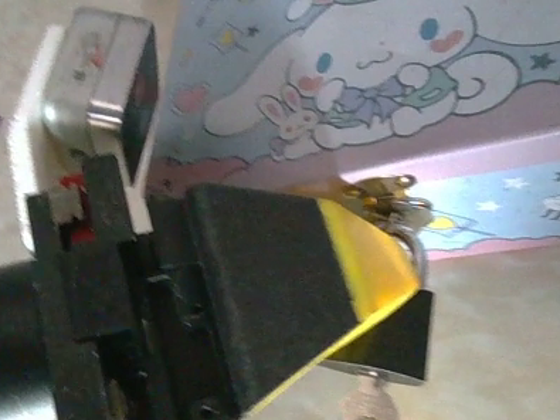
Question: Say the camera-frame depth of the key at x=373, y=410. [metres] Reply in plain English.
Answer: The z-distance from the camera to the key at x=373, y=410 is 0.161 metres.

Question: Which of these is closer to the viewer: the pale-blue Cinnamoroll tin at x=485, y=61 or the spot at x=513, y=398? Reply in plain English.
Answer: Between the pale-blue Cinnamoroll tin at x=485, y=61 and the spot at x=513, y=398, the lens is nearest to the pale-blue Cinnamoroll tin at x=485, y=61.

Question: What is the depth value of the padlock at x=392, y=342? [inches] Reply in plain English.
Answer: Relative to the camera, the padlock at x=392, y=342 sits at a depth of 6.3 inches.

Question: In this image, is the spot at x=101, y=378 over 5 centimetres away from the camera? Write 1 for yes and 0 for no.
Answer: 1

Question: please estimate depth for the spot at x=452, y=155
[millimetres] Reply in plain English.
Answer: The spot at x=452, y=155 appears at a camera distance of 154 millimetres.

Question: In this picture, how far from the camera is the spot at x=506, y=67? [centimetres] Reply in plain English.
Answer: Looking through the camera, the spot at x=506, y=67 is about 15.3 centimetres away.

